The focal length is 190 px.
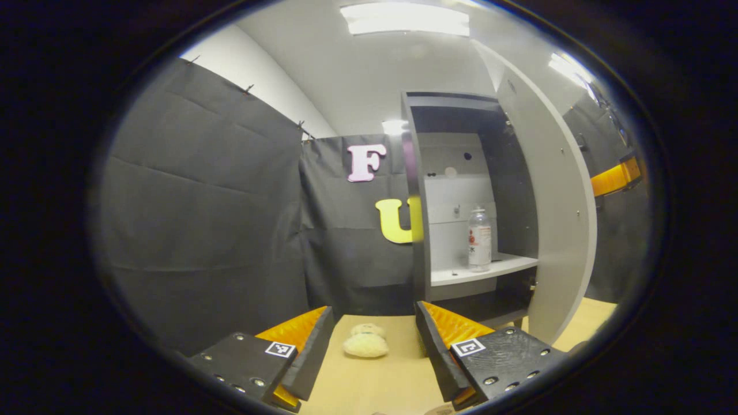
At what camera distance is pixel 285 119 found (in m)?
1.209

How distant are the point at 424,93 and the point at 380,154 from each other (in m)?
0.958

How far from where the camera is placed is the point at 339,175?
1386 mm

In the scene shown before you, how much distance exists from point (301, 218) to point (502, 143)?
4.203ft

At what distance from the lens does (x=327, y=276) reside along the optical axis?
45.01 inches

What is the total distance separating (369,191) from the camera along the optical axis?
4.443 feet

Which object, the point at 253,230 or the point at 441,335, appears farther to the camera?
the point at 253,230

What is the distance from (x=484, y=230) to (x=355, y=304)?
990mm

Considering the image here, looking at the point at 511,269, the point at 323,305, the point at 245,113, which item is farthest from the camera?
the point at 323,305

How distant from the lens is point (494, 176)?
65.5 cm

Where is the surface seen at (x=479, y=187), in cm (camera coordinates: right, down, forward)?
(49.2, -11.7, 70.5)

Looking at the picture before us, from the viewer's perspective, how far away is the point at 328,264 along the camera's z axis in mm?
1162

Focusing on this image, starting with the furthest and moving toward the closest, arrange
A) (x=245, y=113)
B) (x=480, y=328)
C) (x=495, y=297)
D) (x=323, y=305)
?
1. (x=323, y=305)
2. (x=245, y=113)
3. (x=495, y=297)
4. (x=480, y=328)

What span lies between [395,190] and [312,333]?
1.302 meters

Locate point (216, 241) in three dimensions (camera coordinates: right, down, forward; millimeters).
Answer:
(-673, 158, 601)

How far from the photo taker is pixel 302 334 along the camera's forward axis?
0.298ft

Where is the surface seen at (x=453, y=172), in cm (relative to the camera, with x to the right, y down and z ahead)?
(37.2, -19.1, 73.3)

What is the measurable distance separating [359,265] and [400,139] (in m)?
1.197

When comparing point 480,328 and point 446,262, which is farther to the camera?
point 446,262

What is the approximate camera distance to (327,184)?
1.356m

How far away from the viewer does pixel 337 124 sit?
333.0 centimetres

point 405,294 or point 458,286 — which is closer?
point 458,286

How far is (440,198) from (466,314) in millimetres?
542
